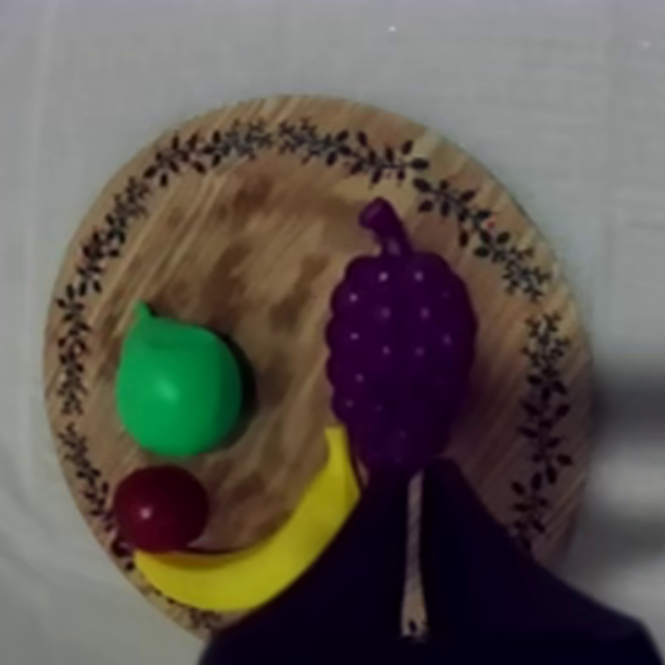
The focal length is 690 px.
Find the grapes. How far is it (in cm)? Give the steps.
Location: (400, 354)
Edges: (328, 327), (475, 351)
Span in pixels = sqrt((475 - 328)**2 + (351 - 327)**2) = 149 px
Physical span ~ 6.7 cm
Depth = focal length * physical span / span in pixels = 690 * 6.7 / 149 = 31.0 cm
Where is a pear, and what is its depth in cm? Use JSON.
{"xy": [177, 381], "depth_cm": 31.9}
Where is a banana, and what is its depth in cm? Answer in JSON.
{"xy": [269, 557], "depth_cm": 34.0}
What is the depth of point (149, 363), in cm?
32.0
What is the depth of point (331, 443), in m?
0.346
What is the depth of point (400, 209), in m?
0.336
